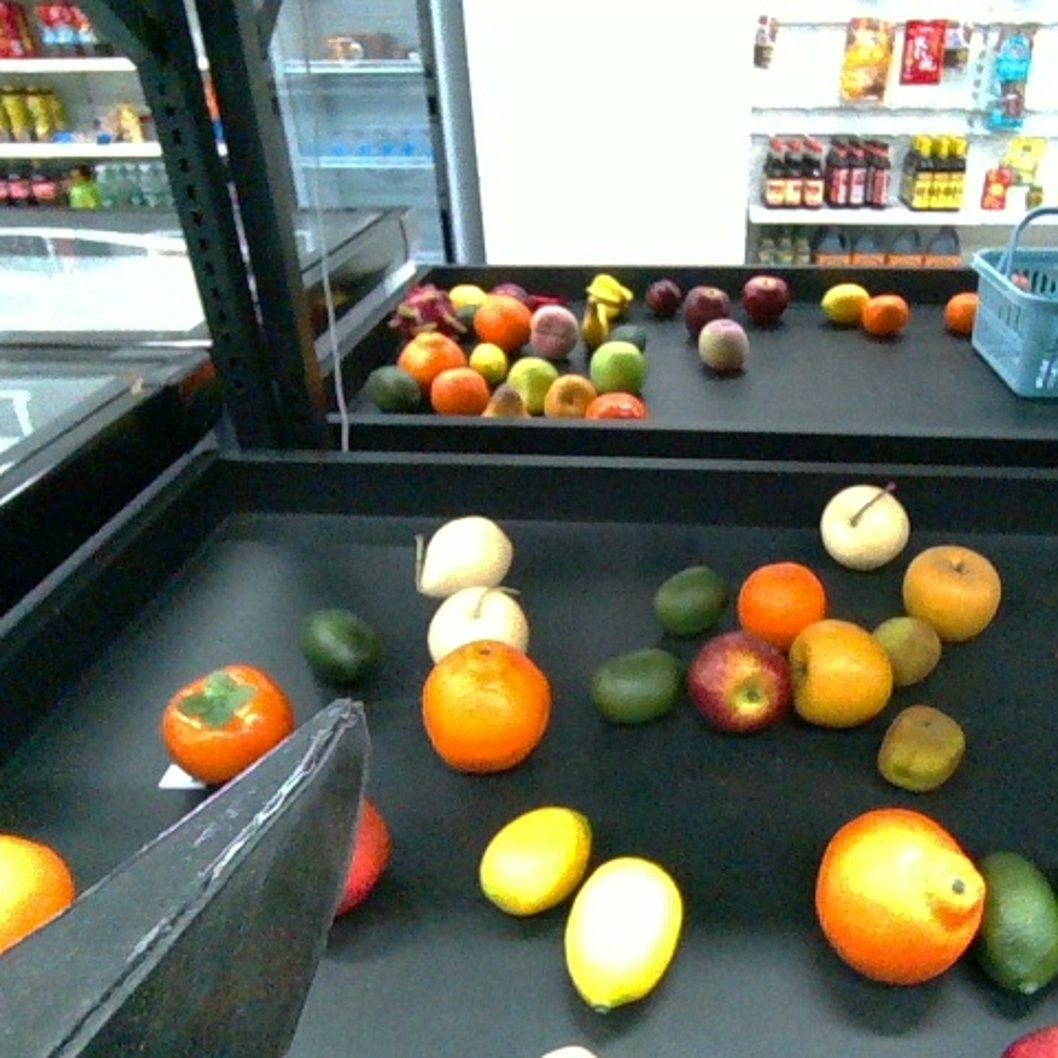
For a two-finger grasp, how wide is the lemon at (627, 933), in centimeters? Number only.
6.9
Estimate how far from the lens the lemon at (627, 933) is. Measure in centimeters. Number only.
51.1
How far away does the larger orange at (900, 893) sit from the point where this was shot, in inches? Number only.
19.8
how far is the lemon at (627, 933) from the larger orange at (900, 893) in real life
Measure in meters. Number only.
0.160
